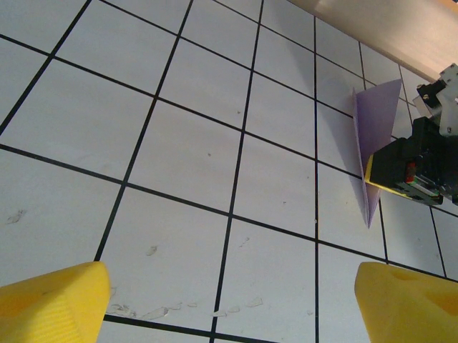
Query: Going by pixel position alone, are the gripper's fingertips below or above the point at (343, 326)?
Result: above
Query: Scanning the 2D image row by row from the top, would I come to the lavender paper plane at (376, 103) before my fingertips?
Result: yes
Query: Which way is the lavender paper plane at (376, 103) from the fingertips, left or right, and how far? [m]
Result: right 0.204 m
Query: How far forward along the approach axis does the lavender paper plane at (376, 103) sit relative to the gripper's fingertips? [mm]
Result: approximately 327 mm
